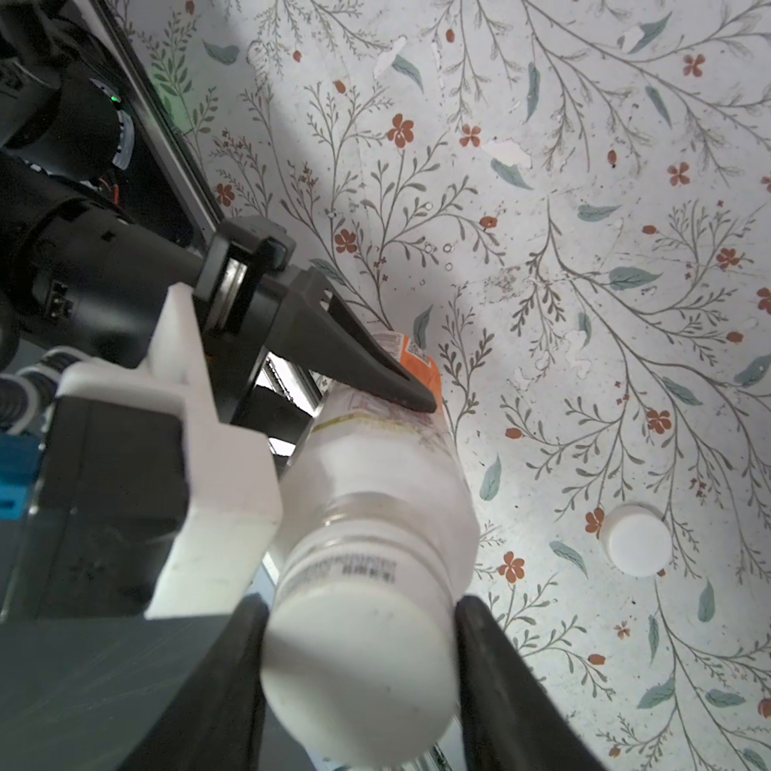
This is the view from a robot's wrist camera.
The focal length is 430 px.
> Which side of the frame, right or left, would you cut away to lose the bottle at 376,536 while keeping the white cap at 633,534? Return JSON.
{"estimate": "left"}
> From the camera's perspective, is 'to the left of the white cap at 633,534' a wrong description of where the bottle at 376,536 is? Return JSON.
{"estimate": "no"}
